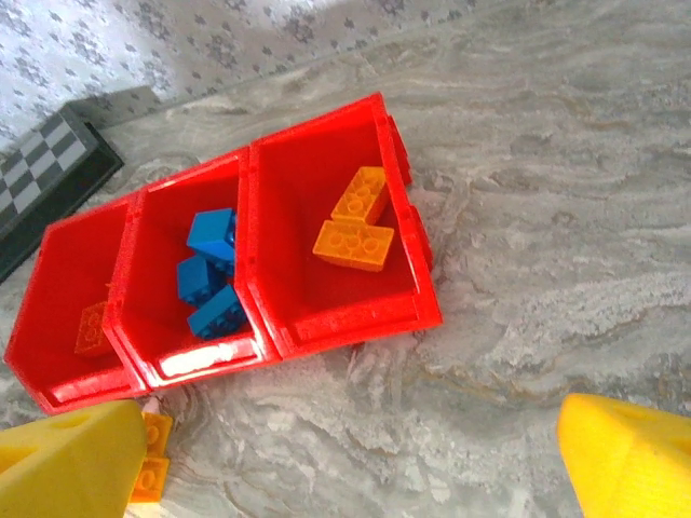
**Current distance from fingertips to the blue brick @ 200,281 (millimetres)?**
308 mm

